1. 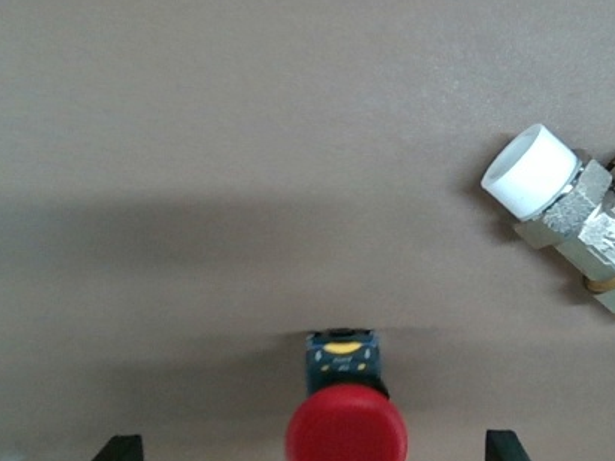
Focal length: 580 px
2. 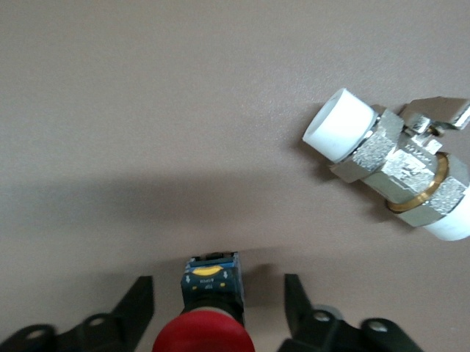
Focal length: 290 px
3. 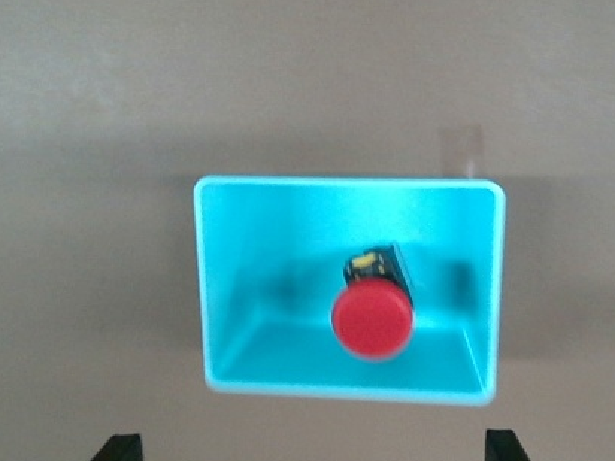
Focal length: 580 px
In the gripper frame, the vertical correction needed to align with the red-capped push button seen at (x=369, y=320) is 10 millimetres up.
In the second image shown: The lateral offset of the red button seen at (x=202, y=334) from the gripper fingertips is 2 millimetres left.
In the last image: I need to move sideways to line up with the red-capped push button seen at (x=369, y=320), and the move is 17 millimetres right.
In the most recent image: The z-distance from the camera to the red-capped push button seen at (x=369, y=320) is 268 millimetres.
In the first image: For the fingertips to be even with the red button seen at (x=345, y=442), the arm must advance 16 millimetres.
